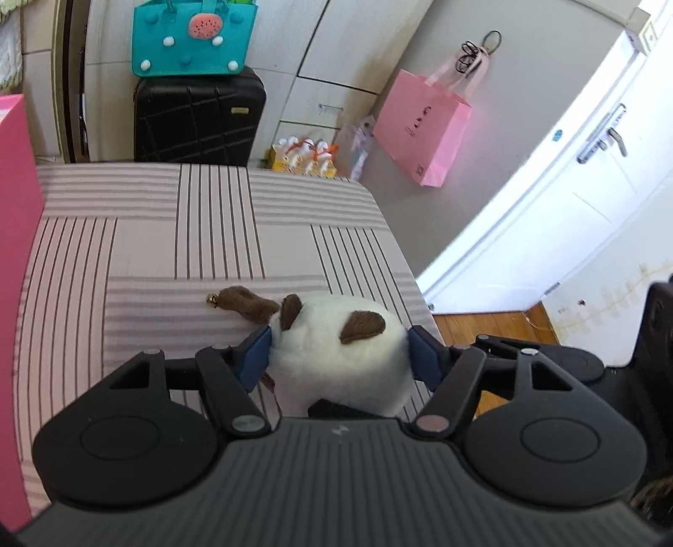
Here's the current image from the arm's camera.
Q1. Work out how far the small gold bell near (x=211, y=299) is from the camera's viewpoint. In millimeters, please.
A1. 213 mm

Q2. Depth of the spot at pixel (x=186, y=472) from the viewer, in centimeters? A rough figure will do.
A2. 4 cm

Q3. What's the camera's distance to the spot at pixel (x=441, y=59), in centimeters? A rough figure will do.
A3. 82 cm

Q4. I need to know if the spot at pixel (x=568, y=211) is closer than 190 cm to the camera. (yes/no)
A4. Yes

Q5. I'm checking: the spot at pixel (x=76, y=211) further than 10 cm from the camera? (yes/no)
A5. Yes

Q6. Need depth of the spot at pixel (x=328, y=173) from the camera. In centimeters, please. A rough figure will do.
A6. 116 cm

